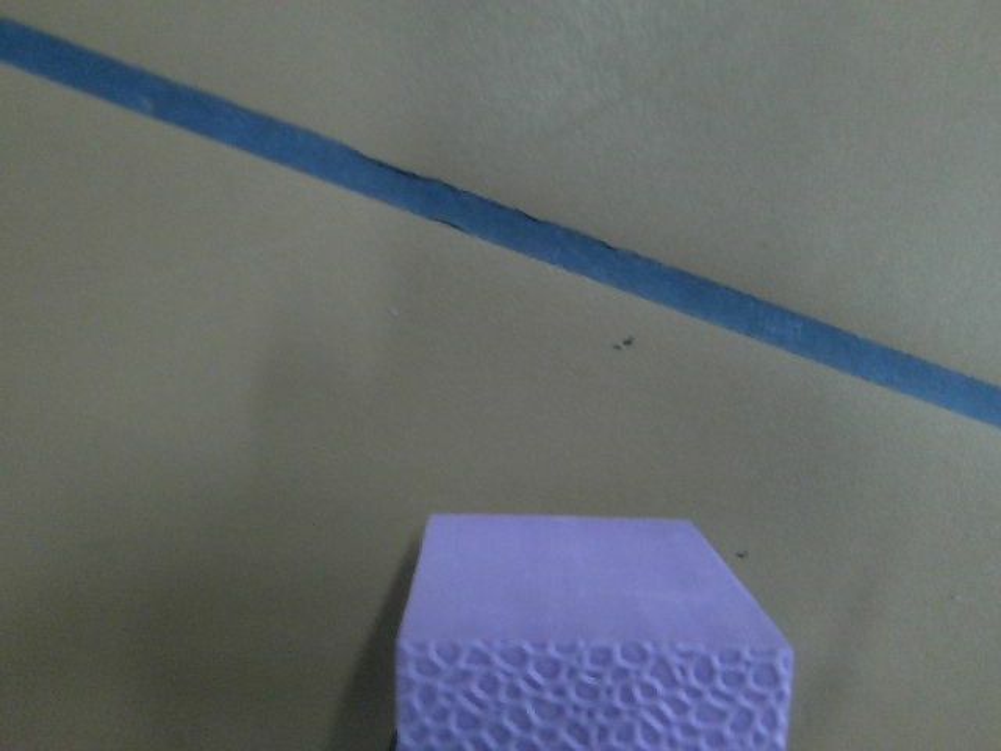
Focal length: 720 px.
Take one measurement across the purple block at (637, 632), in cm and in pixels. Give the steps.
Physical span ~ 6.5 cm
Edge pixels: (399, 632), (779, 632)
Span in pixels = 779 - 399 = 380 px
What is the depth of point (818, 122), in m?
0.180
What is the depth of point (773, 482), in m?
0.188
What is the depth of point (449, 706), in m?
0.110
